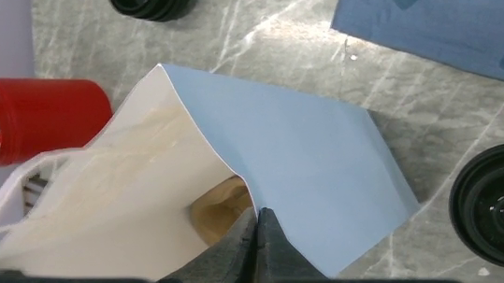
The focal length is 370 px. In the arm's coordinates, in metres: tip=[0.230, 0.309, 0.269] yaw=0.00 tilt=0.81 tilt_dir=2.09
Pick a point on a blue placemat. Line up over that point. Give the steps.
Blue placemat: pixel (477, 11)
Going straight down, the gripper lands at: (298, 196)
Gap right in the picture: about 0.070 m
Gap up in the picture: about 0.121 m
Picture right, in the arm's axes = (cos(yaw), sin(yaw)) = (cos(0.00), sin(0.00)) = (1.000, 0.000)
Picture up, in the arm's axes = (-sin(yaw), cos(yaw)) = (0.000, 1.000)
Move = gap right * picture right + gap up * picture up = 0.070 * (1.000, 0.000) + 0.121 * (0.000, 1.000) = (0.070, 0.121) m
Goal = tip + move = (0.230, 0.309) + (0.070, 0.121) = (0.300, 0.430) m
Length of the move = sqrt(0.070^2 + 0.121^2) = 0.140 m
Lined up to begin with (within 0.02 m)? 0.140 >= 0.02, so no
